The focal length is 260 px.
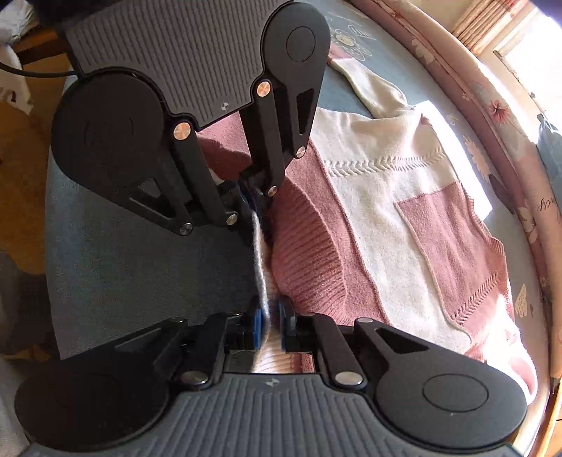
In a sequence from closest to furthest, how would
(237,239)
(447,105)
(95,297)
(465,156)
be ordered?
(95,297)
(237,239)
(465,156)
(447,105)

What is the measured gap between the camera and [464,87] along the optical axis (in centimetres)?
64.5

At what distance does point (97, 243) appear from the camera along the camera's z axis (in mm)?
174

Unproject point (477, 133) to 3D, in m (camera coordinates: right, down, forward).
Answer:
(0.728, -0.387, 0.665)

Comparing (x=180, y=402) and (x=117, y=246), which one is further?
(x=117, y=246)

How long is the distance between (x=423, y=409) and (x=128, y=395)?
66 millimetres

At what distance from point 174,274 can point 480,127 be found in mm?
1024

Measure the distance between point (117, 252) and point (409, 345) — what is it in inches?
7.80

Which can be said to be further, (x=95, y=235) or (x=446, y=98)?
(x=446, y=98)

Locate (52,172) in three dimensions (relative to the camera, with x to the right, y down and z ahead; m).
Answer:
(-0.204, -0.065, 0.173)

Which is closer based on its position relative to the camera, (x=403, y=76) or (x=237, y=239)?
(x=237, y=239)

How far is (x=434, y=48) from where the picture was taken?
0.68 meters

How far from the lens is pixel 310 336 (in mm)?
96

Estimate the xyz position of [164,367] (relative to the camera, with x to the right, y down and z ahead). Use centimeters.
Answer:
(-3.0, 3.5, 6.3)

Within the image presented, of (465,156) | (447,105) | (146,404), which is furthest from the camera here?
(447,105)

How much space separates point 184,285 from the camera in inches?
7.62

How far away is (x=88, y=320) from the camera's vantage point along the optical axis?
0.500ft

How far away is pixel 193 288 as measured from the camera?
195mm

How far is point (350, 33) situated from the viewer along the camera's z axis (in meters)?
0.56

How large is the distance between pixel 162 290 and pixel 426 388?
18.3cm

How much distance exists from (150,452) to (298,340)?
73 mm

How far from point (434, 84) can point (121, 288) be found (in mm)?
1028

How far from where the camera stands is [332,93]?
0.36 meters
